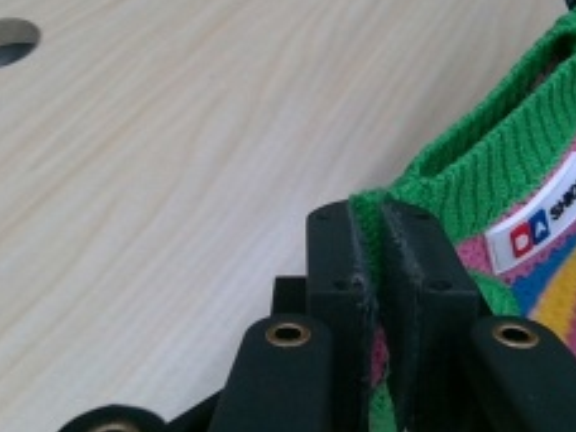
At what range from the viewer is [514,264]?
0.133 metres

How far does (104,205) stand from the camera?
25.4 cm

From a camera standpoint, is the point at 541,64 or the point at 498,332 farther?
the point at 541,64

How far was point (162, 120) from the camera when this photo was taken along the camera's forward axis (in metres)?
0.287

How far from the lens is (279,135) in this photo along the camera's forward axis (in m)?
0.279

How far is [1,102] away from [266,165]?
148 millimetres

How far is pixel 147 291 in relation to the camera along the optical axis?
0.745ft

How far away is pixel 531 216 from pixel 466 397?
7.0cm

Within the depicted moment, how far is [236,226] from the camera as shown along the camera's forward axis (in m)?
0.246

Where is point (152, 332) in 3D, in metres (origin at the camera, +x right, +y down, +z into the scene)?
(-0.052, 0.045, 0.216)

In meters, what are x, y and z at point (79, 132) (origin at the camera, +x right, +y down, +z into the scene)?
(-0.105, -0.042, 0.282)

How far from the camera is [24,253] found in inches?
9.41

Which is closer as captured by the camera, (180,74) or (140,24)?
(180,74)

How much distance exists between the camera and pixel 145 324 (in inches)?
8.60

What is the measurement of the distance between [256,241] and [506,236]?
13.2cm

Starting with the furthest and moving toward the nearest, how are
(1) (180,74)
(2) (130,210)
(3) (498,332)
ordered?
(1) (180,74), (2) (130,210), (3) (498,332)

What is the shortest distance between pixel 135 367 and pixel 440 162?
0.465 ft

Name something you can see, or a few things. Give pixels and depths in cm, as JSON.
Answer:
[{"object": "white label", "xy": [541, 216], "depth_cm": 13.2}]
